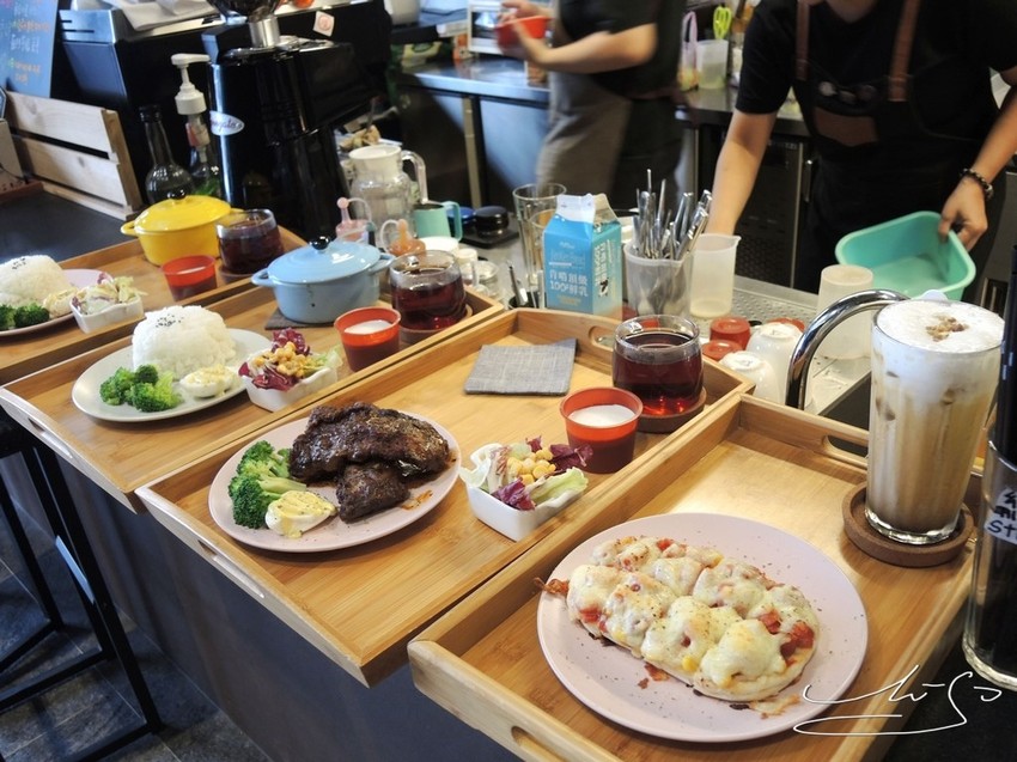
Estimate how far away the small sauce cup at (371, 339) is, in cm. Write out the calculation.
Edge pixels: (339, 338), (399, 317)
True size: about 6.8 cm
Apparent size = sqrt((399 - 339)^2 + (338 - 317)^2) = 64 px
Focal length: about 820 px
Depth = focal length * true size / apparent size = 820 * 6.8 / 64 = 87.1 cm
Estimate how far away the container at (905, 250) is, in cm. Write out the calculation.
Edge pixels: (835, 253), (975, 264)
True size: about 22.7 cm
Apparent size = sqrt((975 - 835)^2 + (264 - 253)^2) = 140 px
Depth = focal length * true size / apparent size = 820 * 22.7 / 140 = 133.0 cm
